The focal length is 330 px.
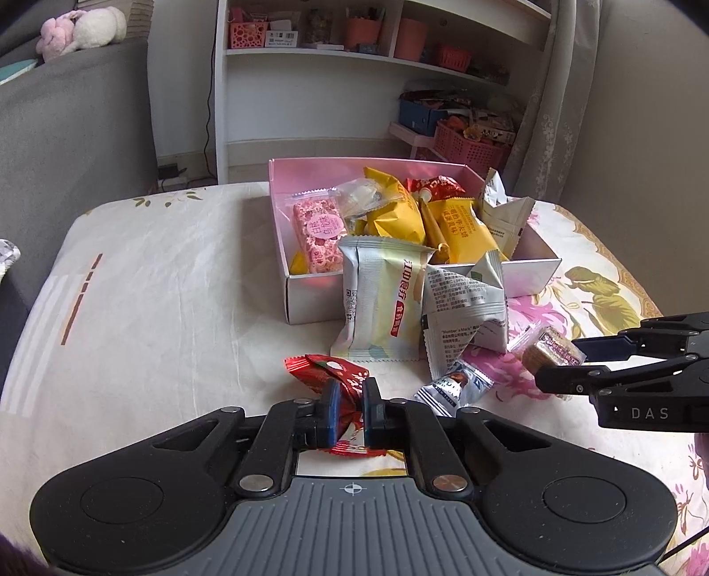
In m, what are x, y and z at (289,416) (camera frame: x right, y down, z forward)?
(-0.019, 0.031, 0.089)

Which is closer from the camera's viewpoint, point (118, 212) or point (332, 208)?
point (332, 208)

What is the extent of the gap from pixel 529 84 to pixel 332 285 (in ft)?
3.72

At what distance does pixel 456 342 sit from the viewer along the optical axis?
209mm

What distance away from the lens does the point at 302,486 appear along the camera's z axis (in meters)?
0.06

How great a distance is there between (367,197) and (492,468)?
23.8 centimetres

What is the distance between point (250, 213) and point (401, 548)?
1.093 ft

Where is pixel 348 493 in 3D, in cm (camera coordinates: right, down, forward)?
(-0.1, 3.7, 5.8)

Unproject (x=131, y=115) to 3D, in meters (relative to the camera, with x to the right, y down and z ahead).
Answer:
(-0.566, -0.485, 0.590)

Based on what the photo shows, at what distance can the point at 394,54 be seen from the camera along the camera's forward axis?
2.618ft

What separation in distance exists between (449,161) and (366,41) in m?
0.48

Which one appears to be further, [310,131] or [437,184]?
[310,131]

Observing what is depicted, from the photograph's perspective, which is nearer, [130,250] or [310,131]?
[130,250]

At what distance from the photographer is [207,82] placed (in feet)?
2.58

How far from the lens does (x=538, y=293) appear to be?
0.983ft

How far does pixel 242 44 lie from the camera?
25.77 inches

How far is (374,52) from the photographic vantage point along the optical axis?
0.79 meters

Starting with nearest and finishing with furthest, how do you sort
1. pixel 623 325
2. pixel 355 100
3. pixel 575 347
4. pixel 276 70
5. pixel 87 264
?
pixel 575 347 < pixel 87 264 < pixel 623 325 < pixel 276 70 < pixel 355 100

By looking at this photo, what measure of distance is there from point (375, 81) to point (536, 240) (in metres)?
1.03

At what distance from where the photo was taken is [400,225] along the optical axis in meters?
0.26

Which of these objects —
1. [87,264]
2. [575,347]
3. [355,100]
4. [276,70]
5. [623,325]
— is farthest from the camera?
[355,100]

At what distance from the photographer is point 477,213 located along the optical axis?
314mm

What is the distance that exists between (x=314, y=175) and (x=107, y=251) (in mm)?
239
